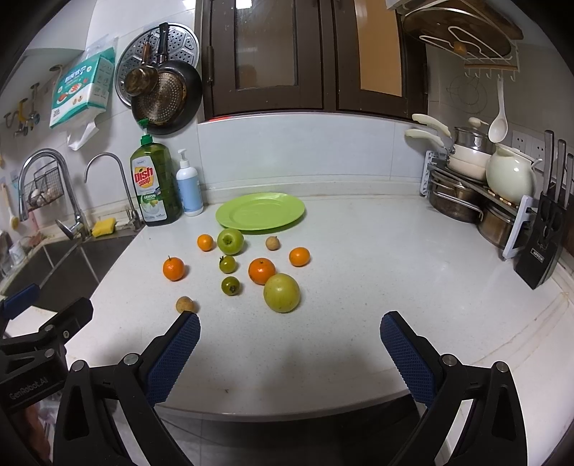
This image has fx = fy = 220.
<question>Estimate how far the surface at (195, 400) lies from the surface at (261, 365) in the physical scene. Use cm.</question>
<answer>8.9 cm</answer>
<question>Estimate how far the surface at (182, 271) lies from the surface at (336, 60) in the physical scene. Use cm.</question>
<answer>72.0 cm</answer>
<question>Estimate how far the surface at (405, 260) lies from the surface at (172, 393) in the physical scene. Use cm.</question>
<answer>42.9 cm</answer>
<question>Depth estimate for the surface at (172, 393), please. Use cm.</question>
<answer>18.4 cm</answer>
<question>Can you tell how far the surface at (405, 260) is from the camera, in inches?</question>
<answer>15.0 in</answer>
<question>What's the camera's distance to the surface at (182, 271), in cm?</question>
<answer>34.8 cm</answer>
